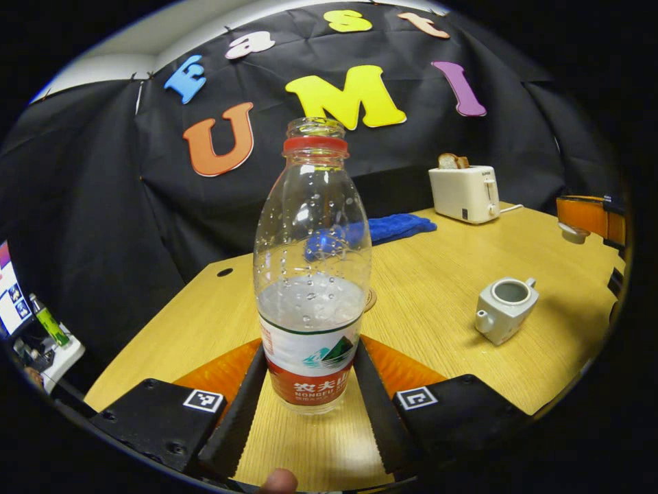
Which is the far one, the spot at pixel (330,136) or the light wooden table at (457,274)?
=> the light wooden table at (457,274)
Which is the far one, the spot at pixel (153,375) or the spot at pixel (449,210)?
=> the spot at pixel (449,210)
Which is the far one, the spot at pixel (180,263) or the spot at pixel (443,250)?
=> the spot at pixel (180,263)
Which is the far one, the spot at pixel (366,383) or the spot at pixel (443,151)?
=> the spot at pixel (443,151)
